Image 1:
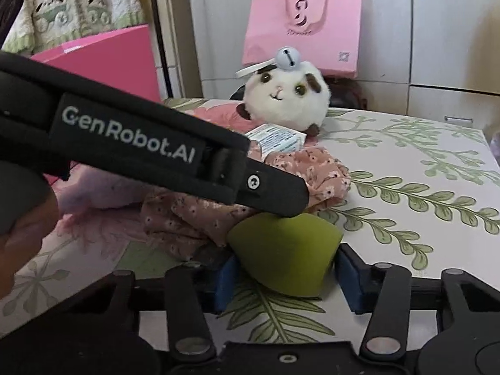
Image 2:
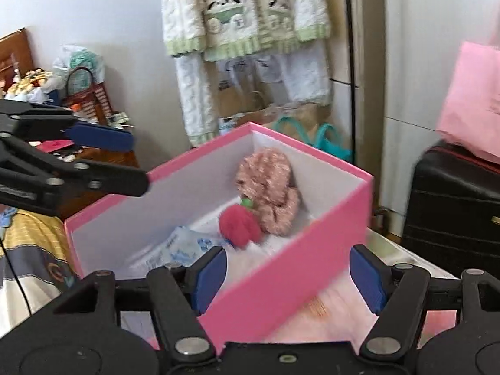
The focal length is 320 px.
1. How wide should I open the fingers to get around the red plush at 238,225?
4.9 cm
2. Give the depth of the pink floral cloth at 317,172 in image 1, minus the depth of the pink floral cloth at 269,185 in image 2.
-24.4 cm
